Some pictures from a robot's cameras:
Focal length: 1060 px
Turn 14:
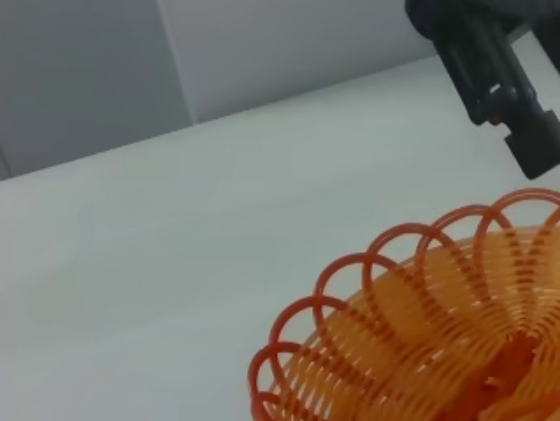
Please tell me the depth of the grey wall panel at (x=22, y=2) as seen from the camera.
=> 114.1 cm
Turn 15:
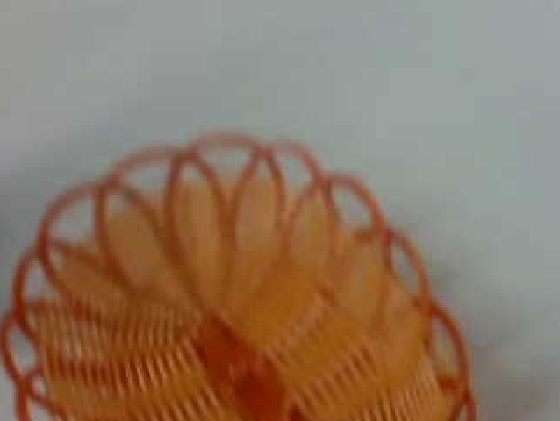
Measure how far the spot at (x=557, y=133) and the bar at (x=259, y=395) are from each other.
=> 15.0 cm
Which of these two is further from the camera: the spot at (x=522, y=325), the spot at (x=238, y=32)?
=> the spot at (x=238, y=32)
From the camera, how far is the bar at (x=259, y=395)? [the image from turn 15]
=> 34.1 cm
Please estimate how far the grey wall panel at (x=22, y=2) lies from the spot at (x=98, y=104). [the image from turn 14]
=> 13.1 cm
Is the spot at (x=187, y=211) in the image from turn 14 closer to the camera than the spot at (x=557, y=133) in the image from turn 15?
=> nope
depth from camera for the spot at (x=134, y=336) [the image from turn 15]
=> 36.6 cm
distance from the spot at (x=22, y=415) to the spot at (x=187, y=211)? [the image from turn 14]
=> 22.1 cm
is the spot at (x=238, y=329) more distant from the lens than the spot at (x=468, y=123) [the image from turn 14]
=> nope
